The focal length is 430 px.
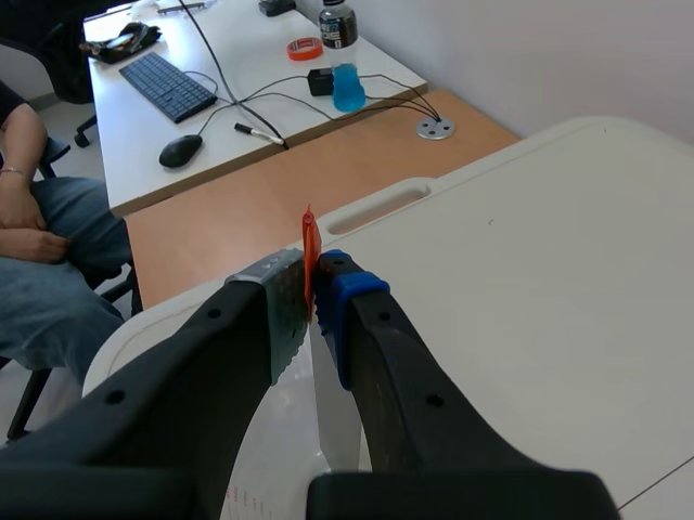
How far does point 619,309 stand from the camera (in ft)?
0.943

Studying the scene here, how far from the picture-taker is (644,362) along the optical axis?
0.262 metres

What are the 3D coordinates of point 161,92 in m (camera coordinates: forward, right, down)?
(1.027, -0.469, -0.402)

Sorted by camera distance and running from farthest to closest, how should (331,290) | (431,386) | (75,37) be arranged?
(75,37) > (331,290) > (431,386)

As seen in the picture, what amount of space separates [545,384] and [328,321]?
0.681 ft

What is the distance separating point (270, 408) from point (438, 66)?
83.0cm

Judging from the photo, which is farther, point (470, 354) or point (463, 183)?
point (463, 183)

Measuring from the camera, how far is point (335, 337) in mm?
105

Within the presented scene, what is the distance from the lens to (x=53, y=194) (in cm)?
100.7

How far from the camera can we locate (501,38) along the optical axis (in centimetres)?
69.7

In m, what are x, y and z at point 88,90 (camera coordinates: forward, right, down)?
(2.036, -1.287, -0.812)

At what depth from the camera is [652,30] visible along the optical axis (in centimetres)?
48.4

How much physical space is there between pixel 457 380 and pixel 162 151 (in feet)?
2.718

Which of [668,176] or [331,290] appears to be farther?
[668,176]

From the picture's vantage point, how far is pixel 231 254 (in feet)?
2.243

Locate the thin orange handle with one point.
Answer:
[310, 250]

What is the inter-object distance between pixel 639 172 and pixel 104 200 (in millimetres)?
1090

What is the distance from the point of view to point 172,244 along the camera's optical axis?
715 millimetres
